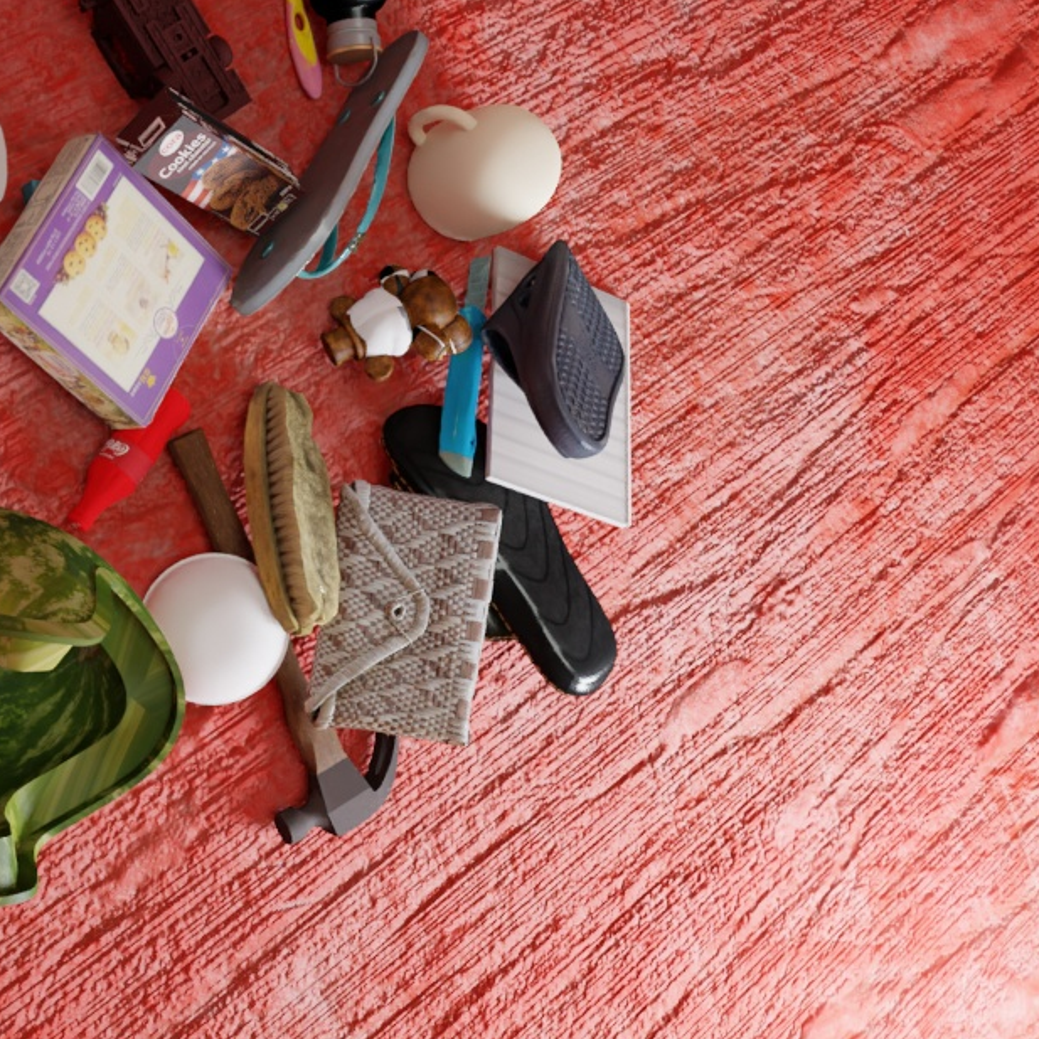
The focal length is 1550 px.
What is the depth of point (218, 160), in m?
1.071
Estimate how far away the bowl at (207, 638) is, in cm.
109.6
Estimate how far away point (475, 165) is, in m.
1.157
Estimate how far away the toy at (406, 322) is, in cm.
118.7
